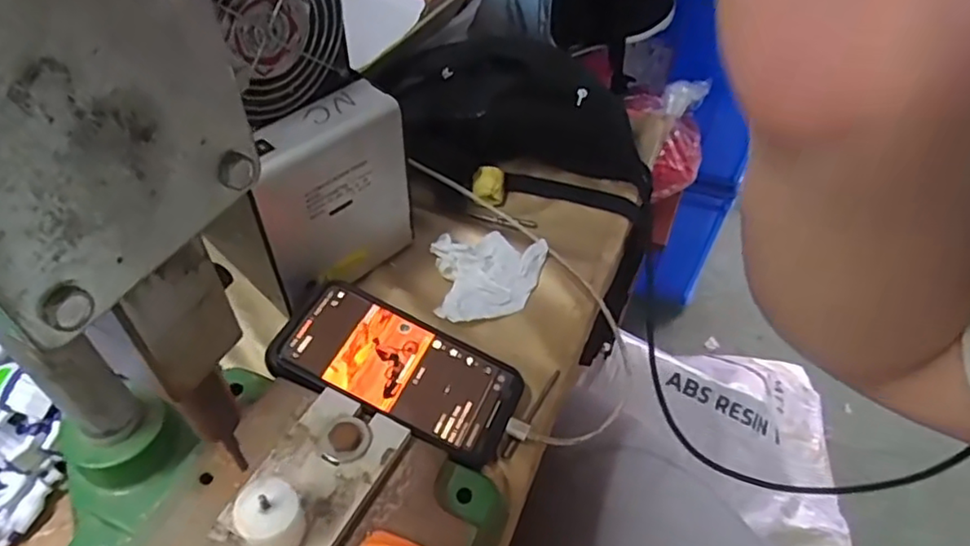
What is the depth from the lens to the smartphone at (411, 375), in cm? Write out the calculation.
Edges: (290, 320), (508, 423)
Real size parallel to the image plane ≈ 16.8 cm
Size in the image = √((508 - 290)² + (423 - 320)²) = 241 px
Focal length ≈ 640 px
Distance from the camera = focal length · real size / size in the image = 640 · 16.8 / 241 = 44.6 cm
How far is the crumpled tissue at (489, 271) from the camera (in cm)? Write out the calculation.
Edges: (429, 249), (548, 249)
Real size parallel to the image plane ≈ 9.7 cm
Size in the image = 548 - 429 = 119 px
Distance from the camera = focal length · real size / size in the image = 640 · 9.7 / 119 = 52.2 cm
